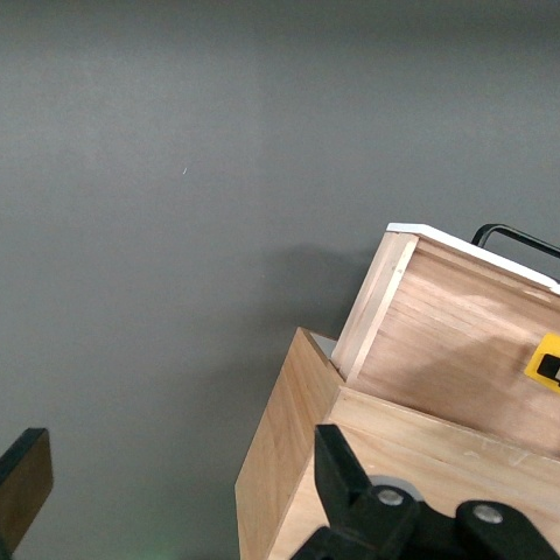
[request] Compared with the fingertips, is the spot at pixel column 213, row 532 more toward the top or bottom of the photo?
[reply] The spot at pixel column 213, row 532 is nearer the bottom of the photo than the fingertips.
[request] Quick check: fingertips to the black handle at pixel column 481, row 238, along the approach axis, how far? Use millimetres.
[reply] Roughly 290 millimetres ahead of the tips.
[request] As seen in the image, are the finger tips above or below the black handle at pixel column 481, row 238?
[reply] The finger tips appear below the black handle at pixel column 481, row 238 in the image.
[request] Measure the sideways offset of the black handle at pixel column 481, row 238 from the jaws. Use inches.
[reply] Something like 10.8 inches to the right.
